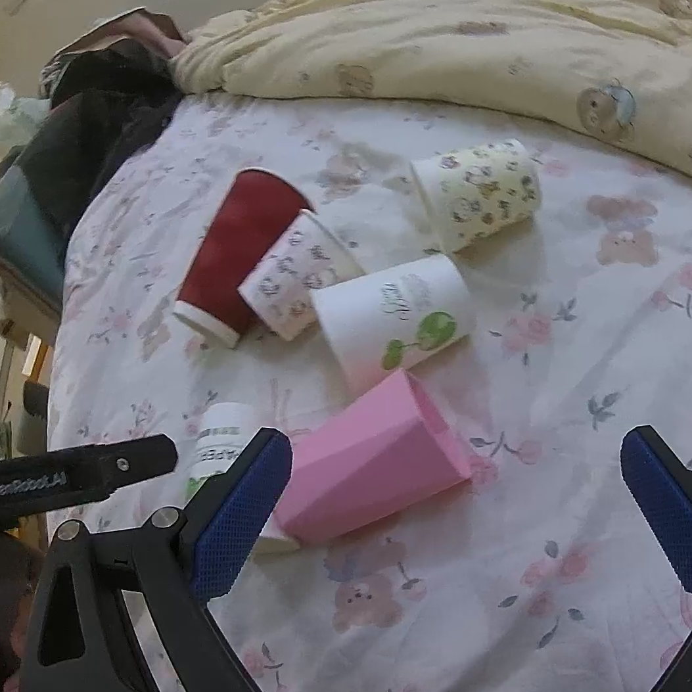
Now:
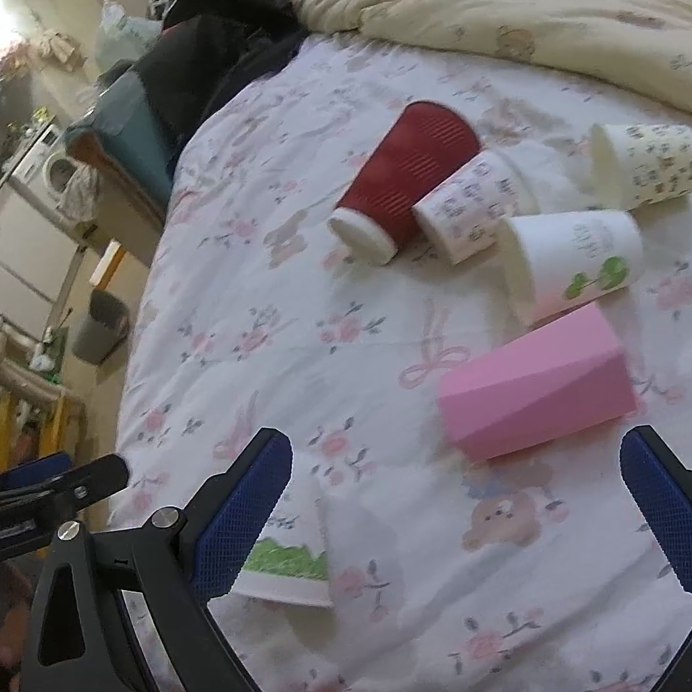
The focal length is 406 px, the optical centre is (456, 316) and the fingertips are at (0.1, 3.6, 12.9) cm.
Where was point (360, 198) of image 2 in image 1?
[193, 288]
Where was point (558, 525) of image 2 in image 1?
[418, 603]
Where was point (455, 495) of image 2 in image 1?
[319, 577]
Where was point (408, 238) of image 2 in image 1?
[249, 317]
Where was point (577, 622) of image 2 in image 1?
out of view
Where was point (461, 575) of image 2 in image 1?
[336, 656]
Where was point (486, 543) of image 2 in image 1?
[352, 625]
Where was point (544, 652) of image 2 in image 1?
out of view
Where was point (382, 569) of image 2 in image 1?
[274, 651]
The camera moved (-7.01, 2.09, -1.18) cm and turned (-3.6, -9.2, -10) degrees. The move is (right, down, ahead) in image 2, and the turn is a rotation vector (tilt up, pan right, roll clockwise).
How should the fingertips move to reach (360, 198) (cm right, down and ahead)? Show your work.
Same point in image 1: (193, 288)
Lens distortion: too large to triangulate
Depth by eye ≈ 28.7 cm
Right of the camera ≈ -7.2 cm
Down from the camera ≈ -8.8 cm
From the fingertips = (right, down, depth) − fingertips = (-7.2, -8.8, 28.7) − (0.1, 3.6, 12.9) = (-7.3, -12.4, 15.8) cm
Would closing now pinch that exact spot? no
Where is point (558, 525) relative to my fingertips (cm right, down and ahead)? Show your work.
Same point in image 1: (418, 603)
Lens distortion: too large to triangulate
Depth by eye ≈ 19.2 cm
Right of the camera ≈ 5.5 cm
Down from the camera ≈ 11.2 cm
From the fingertips = (right, down, depth) − fingertips = (5.5, 11.2, 19.2) − (0.1, 3.6, 12.9) = (5.4, 7.6, 6.3) cm
Would closing now pinch that exact spot? no
